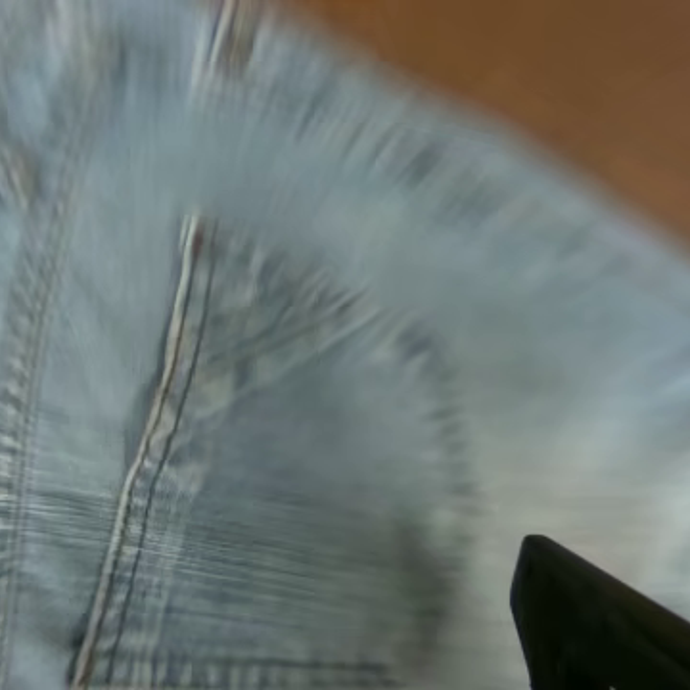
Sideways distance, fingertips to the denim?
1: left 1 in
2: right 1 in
1

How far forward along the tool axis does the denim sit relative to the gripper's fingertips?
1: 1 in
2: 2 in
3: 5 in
3

